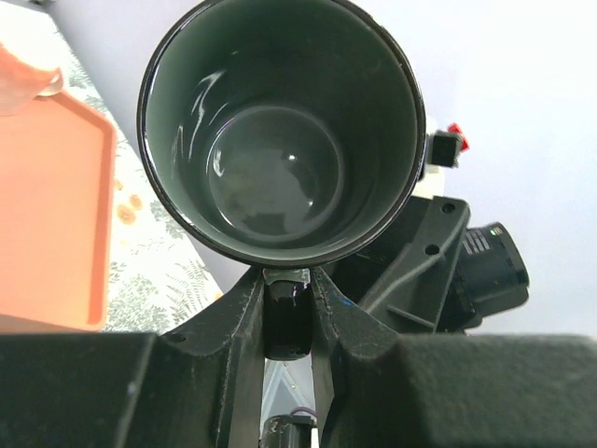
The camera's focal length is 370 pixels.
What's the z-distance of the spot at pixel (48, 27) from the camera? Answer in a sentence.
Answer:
From the viewpoint of this photo, the spot at pixel (48, 27) is 60.0 centimetres away.
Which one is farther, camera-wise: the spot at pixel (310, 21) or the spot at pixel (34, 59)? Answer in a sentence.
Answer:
Between the spot at pixel (310, 21) and the spot at pixel (34, 59), the greater distance from the camera belongs to the spot at pixel (34, 59).
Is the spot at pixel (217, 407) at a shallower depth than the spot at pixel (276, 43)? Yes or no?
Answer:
yes
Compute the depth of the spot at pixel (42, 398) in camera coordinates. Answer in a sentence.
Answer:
As far as I can tell, the spot at pixel (42, 398) is 3.0 centimetres from the camera.
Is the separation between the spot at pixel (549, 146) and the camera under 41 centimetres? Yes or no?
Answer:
no
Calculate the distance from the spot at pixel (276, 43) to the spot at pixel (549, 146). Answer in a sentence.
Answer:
Measured in 3D, the distance from the spot at pixel (276, 43) to the spot at pixel (549, 146) is 59.8 centimetres.
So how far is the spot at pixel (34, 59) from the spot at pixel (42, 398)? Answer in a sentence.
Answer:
A string stretched from the spot at pixel (34, 59) to the spot at pixel (42, 398) would measure 49.2 centimetres.
